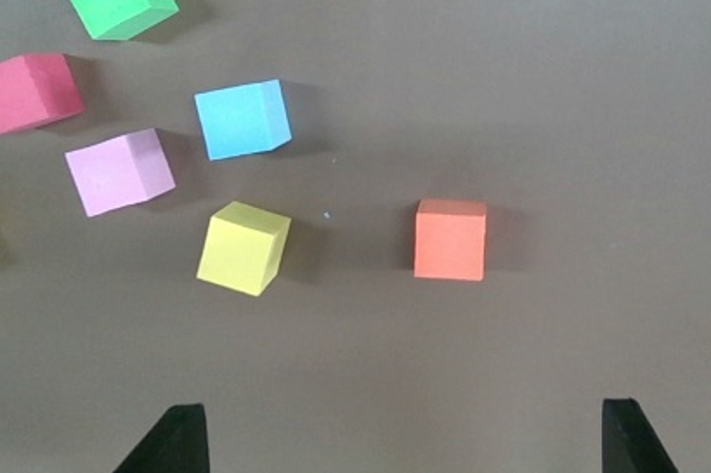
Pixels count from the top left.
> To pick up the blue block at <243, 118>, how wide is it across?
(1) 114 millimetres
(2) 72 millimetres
(2) 72 millimetres
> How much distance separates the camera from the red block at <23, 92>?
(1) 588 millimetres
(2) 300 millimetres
(1) 588 millimetres
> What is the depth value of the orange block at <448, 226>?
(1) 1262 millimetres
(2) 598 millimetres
(2) 598 millimetres
